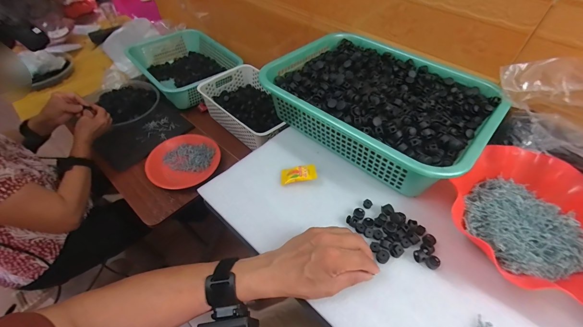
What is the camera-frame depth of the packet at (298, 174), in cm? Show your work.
Edges: (280, 177), (316, 171)
Physical span across the view ~ 6.1 cm
Apparent span = sqrt((316 - 280)**2 + (177 - 171)**2) = 36 px
Focal length ~ 270 px
Distance from the camera = focal length * physical span / apparent span = 270 * 6.1 / 36 = 45.8 cm
